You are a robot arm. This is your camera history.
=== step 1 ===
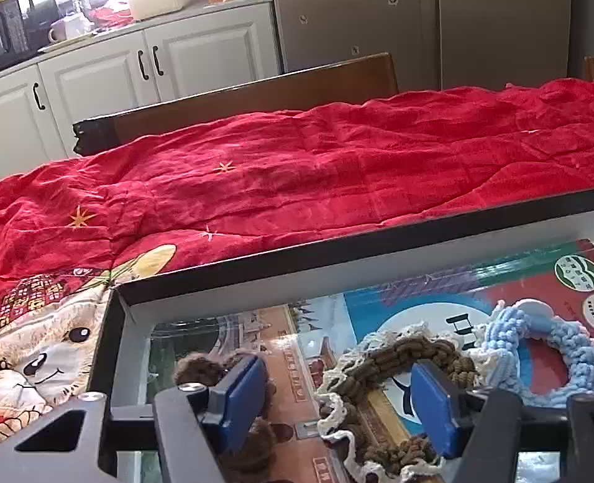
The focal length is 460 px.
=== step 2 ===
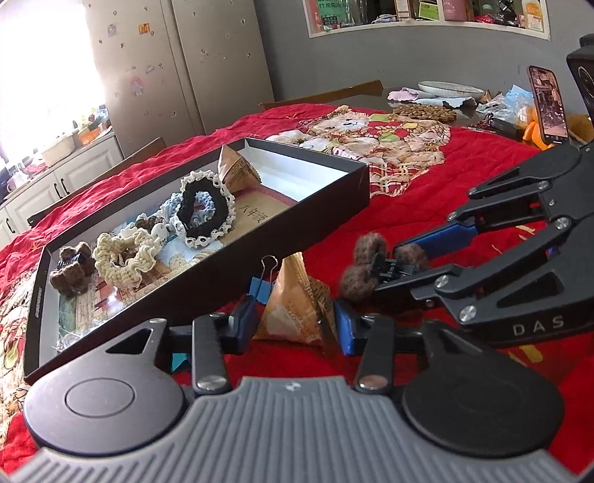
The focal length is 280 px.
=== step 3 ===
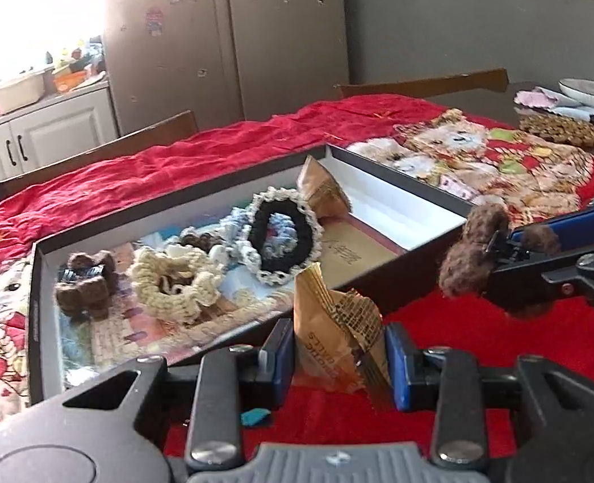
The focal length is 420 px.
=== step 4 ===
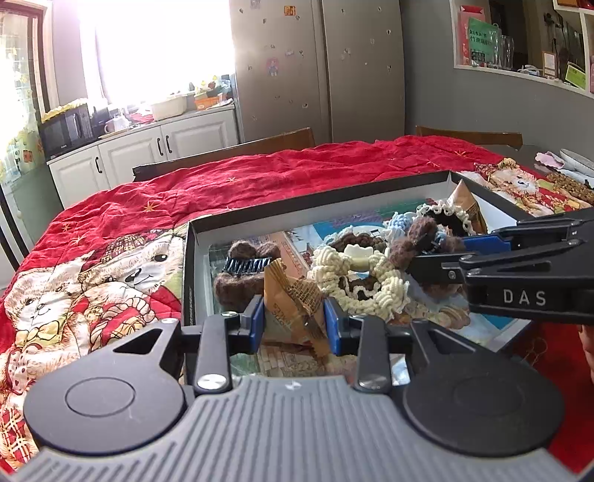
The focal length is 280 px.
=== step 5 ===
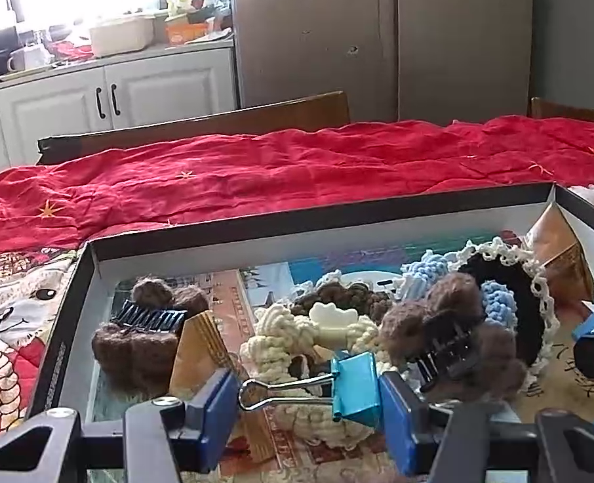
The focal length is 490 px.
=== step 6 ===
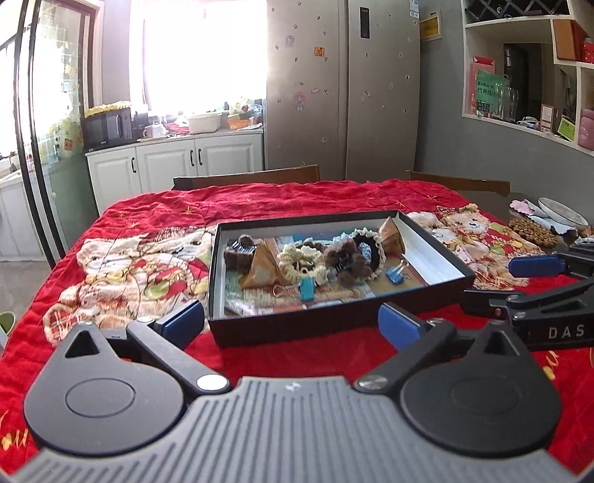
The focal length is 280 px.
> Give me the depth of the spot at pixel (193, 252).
about 419 mm
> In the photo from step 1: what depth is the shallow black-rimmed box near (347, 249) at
about 237 mm
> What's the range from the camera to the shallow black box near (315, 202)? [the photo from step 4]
about 276 mm
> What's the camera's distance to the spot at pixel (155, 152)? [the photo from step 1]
about 448 mm
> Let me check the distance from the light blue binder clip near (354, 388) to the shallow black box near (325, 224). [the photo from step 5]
about 156 mm
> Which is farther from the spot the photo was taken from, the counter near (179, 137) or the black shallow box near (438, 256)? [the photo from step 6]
the counter
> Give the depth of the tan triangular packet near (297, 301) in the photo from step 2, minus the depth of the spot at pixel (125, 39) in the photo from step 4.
-1241 mm
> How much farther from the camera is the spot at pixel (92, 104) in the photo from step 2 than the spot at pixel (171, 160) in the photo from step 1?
917 mm
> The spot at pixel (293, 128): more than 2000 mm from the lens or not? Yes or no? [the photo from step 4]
no
